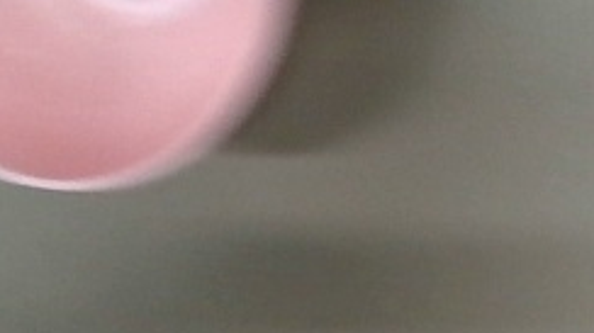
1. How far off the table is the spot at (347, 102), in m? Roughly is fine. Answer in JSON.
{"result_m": 0.00}
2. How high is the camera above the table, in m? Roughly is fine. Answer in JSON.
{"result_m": 0.31}
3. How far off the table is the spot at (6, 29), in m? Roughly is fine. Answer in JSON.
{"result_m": 0.02}
